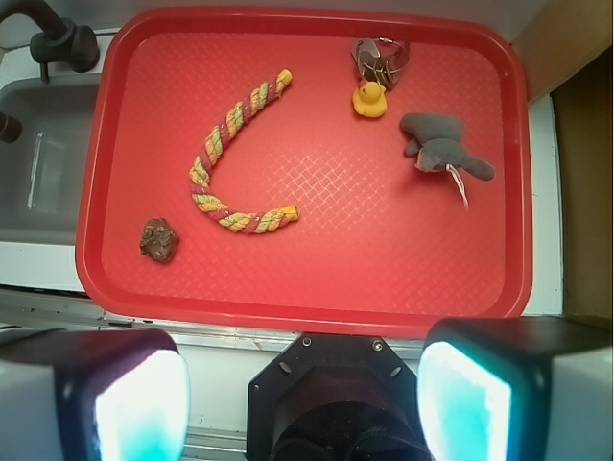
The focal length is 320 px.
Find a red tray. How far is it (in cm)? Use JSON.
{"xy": [318, 288], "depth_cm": 29.3}
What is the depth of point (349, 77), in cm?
31.2
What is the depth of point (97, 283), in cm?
29.2
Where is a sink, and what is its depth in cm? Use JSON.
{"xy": [38, 164], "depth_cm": 31.8}
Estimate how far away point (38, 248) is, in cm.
31.0
